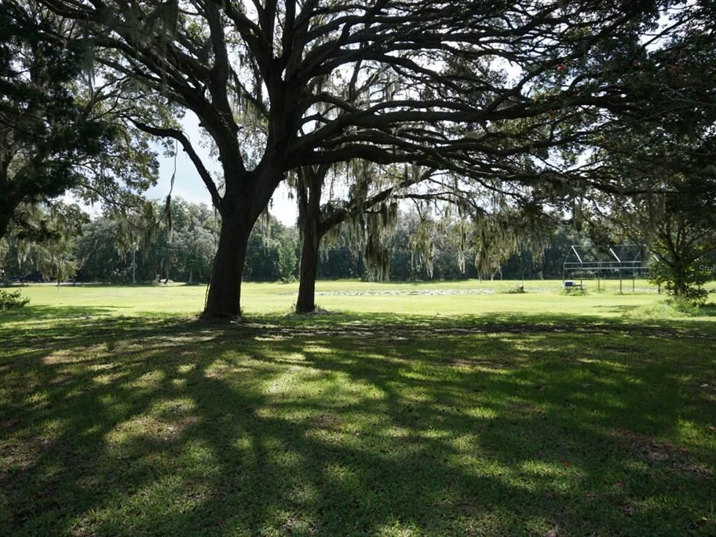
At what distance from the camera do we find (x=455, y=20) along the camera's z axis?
8.89 meters

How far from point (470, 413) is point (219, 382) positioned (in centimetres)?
268

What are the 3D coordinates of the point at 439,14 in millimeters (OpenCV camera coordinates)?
(1460, -4576, 8727)

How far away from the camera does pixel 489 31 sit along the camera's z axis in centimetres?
941

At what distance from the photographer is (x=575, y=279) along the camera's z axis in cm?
5377

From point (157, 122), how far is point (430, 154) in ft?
36.2

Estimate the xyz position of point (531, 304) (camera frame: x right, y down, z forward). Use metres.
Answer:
(8.37, 1.73, 23.60)

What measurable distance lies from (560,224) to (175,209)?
57.8 m

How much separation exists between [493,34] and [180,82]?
6702mm

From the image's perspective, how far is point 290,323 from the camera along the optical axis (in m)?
12.3

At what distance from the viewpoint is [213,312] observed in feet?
37.9

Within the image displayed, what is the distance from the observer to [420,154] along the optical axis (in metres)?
11.2

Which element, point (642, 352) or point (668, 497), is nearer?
point (668, 497)

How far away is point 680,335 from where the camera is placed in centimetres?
980

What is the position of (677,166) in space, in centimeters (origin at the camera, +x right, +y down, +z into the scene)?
(526, -168, 811)

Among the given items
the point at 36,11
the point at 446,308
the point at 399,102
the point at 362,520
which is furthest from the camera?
the point at 446,308

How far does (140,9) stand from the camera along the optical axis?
806 centimetres

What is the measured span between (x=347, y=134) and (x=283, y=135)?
5.55ft

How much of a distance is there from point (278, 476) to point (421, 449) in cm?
108

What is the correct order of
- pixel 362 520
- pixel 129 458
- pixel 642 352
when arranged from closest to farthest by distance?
pixel 362 520 < pixel 129 458 < pixel 642 352

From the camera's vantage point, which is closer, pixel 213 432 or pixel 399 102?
pixel 213 432

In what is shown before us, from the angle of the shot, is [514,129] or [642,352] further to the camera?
[514,129]

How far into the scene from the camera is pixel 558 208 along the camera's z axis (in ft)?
37.6
